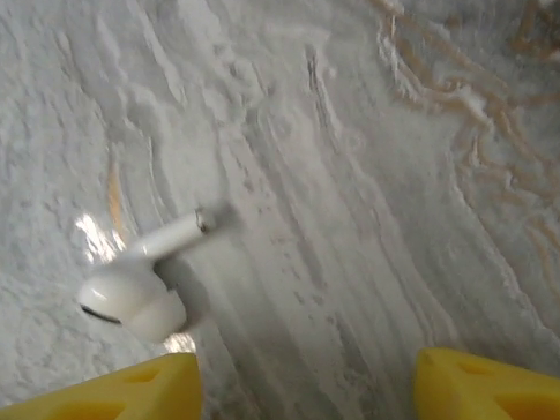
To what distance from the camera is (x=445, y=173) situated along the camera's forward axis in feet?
0.311

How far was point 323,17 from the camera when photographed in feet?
0.338

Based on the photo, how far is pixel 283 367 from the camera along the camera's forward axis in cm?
10.1

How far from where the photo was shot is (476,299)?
92 mm

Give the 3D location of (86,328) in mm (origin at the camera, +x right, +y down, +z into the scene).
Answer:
(-47, 28, 111)

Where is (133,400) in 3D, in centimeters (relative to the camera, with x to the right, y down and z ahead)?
(-2.3, 3.0, 7.3)

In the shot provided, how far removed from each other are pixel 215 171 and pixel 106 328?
0.149 feet

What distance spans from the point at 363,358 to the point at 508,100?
0.208ft

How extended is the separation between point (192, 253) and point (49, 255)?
3.8 centimetres

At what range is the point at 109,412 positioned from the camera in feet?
0.242

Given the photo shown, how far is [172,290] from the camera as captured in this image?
0.107m

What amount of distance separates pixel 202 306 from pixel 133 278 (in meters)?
0.017

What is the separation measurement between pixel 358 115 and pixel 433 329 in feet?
0.160

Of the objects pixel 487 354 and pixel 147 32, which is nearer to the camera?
pixel 487 354

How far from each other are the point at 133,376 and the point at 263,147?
5.4 cm

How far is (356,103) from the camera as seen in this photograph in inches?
3.94

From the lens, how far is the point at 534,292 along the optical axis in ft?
0.293

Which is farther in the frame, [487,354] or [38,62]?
[38,62]

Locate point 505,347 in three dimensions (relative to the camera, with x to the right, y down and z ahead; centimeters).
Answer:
(4.6, 2.8, 9.0)

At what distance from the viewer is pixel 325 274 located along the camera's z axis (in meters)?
0.099
